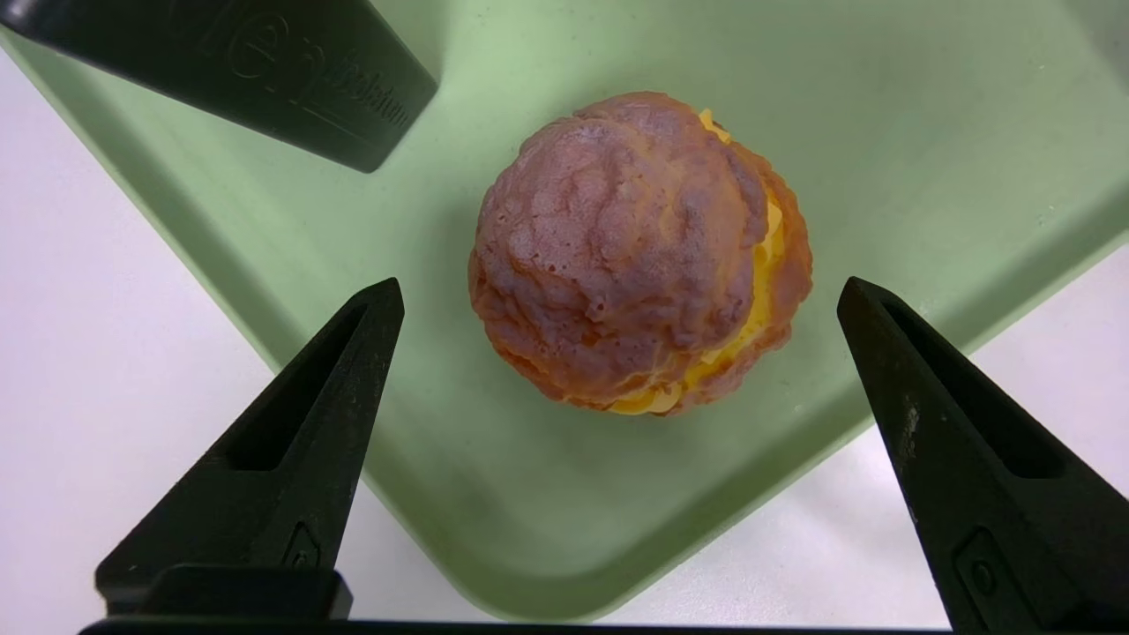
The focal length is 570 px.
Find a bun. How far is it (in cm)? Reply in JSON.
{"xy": [631, 256], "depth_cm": 10.4}
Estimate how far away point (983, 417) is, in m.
0.082
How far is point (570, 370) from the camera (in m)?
0.115
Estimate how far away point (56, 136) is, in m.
0.167
